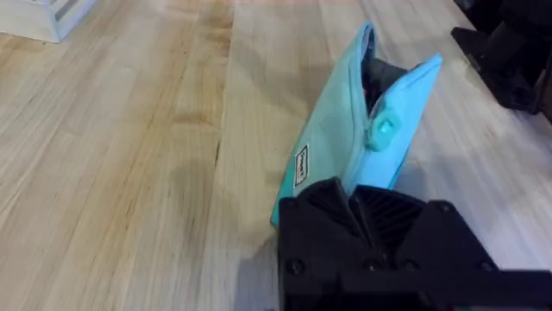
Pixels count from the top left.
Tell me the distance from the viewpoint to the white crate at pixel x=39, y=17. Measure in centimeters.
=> 32.0 cm
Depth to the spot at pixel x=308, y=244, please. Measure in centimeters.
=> 11.7 cm
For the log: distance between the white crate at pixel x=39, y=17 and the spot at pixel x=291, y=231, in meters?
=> 0.359 m
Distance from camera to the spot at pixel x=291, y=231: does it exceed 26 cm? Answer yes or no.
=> no
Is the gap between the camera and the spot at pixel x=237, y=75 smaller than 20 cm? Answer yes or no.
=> no
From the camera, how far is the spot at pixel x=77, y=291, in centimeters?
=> 20.2 cm
